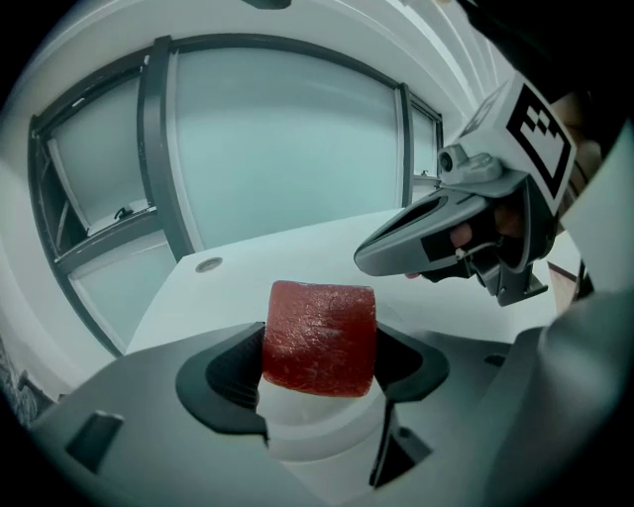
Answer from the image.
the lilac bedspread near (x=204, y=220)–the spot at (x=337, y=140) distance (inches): can't see any lilac bedspread
